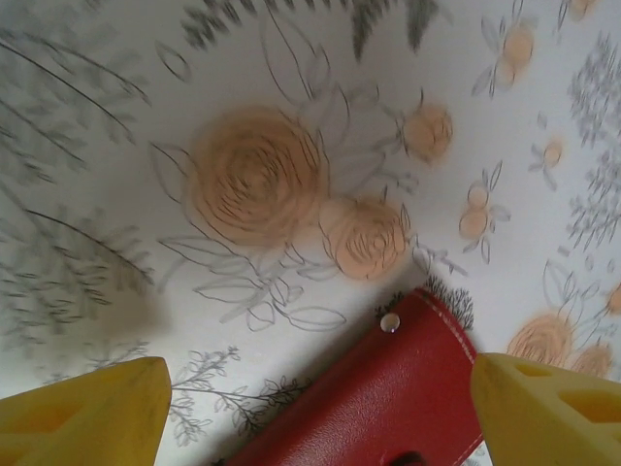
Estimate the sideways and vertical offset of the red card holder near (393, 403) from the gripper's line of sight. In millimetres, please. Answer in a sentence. The end effector points straight at the red card holder after shifting 24 mm to the right and 32 mm down.
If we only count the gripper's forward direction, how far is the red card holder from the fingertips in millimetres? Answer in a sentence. The forward distance from the fingertips along the gripper's axis to the red card holder is 17 mm.
